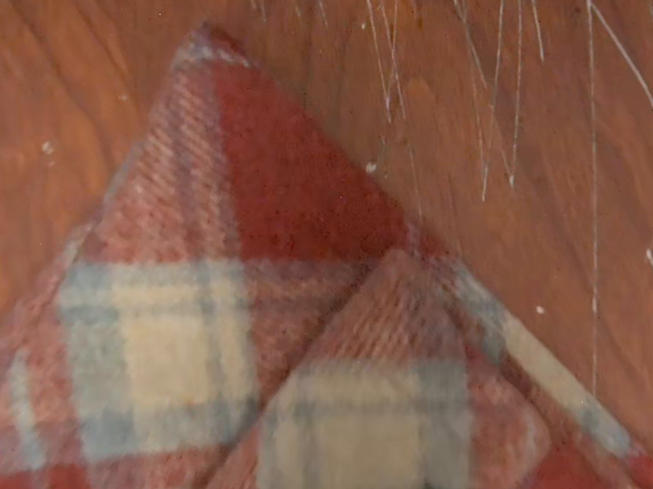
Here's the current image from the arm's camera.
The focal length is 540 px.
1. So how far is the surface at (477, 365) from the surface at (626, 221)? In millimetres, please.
53
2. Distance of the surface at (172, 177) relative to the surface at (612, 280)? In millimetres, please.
116
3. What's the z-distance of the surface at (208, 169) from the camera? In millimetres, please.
144
